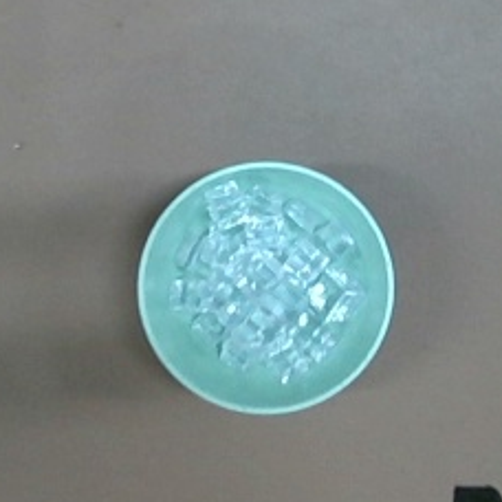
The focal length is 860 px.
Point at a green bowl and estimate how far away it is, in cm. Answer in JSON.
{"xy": [256, 390], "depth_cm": 47.1}
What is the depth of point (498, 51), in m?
0.49
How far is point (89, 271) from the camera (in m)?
0.50
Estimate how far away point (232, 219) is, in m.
0.47
